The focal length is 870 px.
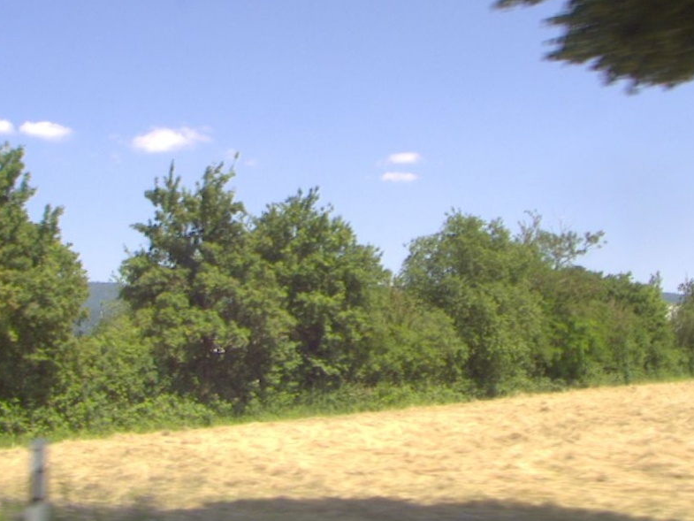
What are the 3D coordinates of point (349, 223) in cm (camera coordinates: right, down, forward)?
(6, -178, 4556)

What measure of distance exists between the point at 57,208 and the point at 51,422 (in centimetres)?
739

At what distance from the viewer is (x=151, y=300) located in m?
39.0

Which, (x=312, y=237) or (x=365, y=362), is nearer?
(x=312, y=237)

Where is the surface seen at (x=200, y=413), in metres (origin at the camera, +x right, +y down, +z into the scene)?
(-6.21, 6.17, 35.78)

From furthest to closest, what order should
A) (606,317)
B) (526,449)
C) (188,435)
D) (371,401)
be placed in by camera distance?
(606,317), (371,401), (188,435), (526,449)

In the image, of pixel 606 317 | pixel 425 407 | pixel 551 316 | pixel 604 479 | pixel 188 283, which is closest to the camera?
pixel 604 479

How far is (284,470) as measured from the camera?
1975 cm

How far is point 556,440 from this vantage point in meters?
28.4

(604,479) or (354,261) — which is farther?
(354,261)

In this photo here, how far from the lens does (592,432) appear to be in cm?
3026

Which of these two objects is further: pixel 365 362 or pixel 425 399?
pixel 425 399

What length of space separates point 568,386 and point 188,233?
39259 mm

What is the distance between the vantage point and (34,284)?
28.2 meters

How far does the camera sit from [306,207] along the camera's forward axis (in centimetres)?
4348

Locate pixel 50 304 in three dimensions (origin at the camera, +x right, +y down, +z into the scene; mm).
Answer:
(-10199, 1417, 29197)

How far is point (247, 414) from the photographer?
38366mm

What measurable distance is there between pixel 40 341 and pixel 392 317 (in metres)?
24.0

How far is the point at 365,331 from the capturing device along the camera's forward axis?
1791 inches

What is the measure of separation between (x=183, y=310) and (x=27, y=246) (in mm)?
8781

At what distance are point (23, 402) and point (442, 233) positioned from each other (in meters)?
32.9

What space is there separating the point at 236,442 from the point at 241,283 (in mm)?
9643

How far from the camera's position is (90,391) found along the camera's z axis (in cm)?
3231
